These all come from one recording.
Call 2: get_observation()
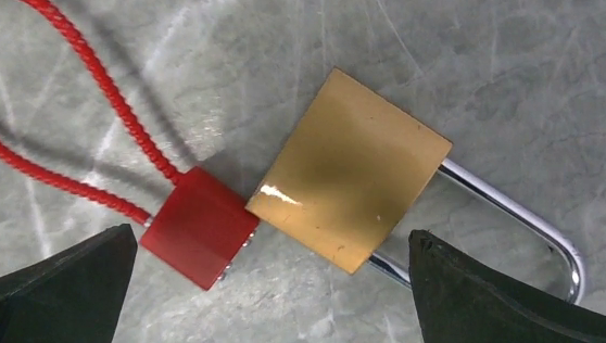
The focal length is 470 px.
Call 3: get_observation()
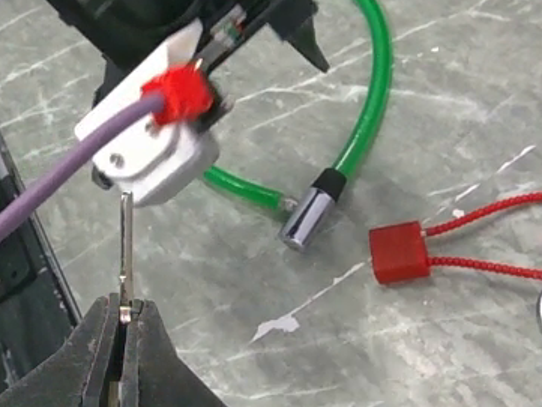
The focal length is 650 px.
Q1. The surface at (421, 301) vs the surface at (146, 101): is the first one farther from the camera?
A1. yes

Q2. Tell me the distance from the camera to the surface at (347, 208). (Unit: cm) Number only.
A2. 45.8

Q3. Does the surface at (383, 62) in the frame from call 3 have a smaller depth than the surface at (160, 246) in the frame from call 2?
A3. no

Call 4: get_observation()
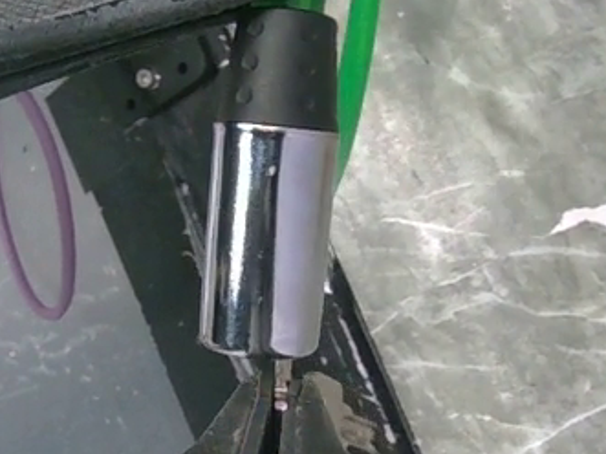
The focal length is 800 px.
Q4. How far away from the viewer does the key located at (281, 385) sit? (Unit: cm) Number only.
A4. 13.3

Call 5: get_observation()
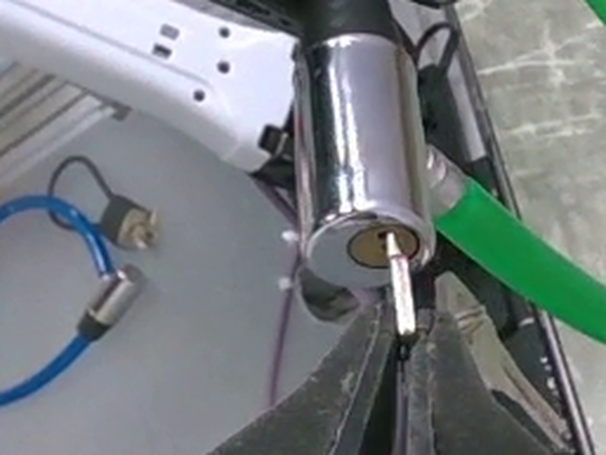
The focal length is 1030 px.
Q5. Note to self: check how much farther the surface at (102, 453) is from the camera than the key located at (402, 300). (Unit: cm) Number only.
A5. 59.5

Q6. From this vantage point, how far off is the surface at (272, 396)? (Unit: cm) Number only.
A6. 65.5

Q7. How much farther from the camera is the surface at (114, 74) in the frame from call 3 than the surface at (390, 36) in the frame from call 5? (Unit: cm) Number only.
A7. 14.9

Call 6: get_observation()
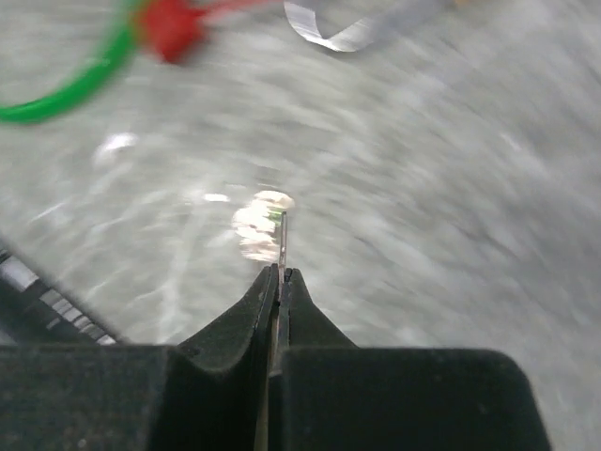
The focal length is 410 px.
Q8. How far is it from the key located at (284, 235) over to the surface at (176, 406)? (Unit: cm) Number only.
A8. 21.9

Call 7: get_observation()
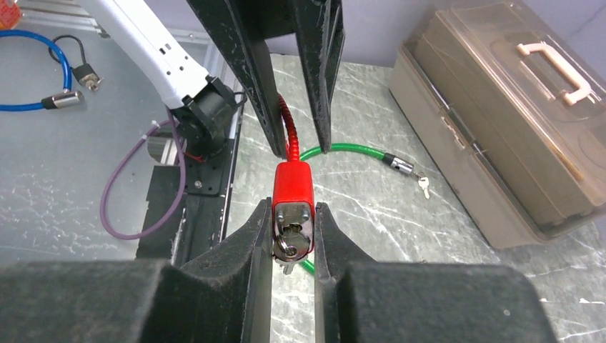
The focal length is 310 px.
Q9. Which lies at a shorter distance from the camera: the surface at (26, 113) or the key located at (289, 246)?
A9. key located at (289, 246)

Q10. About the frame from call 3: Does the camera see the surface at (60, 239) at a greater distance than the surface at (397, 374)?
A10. yes

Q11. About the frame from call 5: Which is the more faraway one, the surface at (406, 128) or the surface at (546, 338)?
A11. surface at (546, 338)

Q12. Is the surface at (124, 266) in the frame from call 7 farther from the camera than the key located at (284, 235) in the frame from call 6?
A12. no

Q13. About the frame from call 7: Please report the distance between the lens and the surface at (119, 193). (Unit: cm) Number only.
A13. 50.0

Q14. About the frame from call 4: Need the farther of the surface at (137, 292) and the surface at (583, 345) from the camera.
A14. surface at (137, 292)

